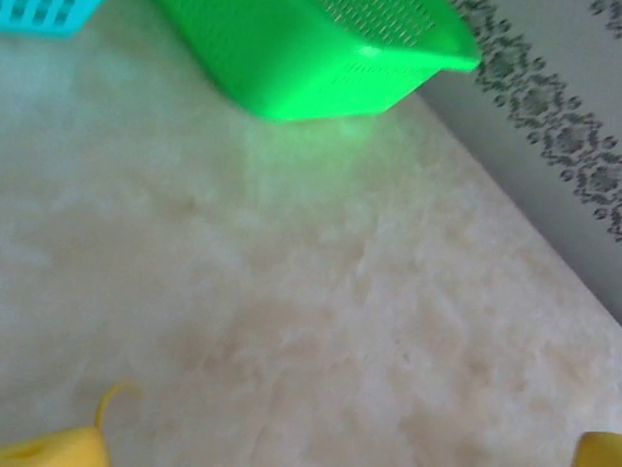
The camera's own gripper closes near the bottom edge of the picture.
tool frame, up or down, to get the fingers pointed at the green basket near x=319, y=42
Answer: up
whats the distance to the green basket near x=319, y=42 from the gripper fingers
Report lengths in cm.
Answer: roughly 24.1 cm
